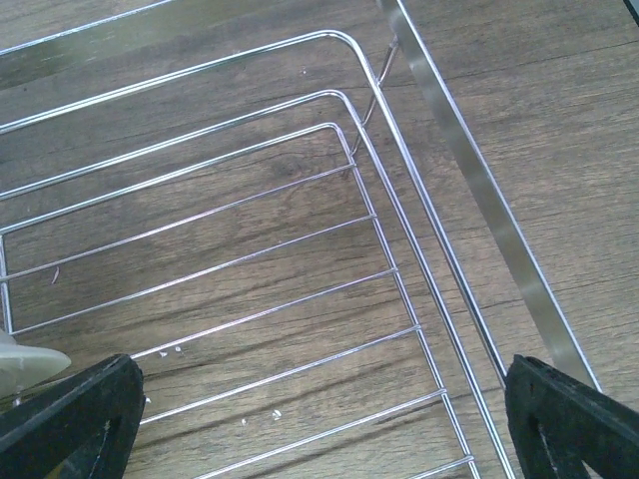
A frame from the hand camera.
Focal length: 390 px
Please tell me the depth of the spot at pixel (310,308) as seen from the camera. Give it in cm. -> approximately 21.5 cm
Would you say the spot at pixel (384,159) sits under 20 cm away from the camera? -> no
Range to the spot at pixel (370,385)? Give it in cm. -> approximately 20.3 cm
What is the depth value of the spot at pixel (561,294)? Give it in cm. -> approximately 20.9 cm
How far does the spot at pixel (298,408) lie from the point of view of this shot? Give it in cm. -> approximately 20.1 cm
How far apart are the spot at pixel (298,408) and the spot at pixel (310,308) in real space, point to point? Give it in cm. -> approximately 5.2 cm
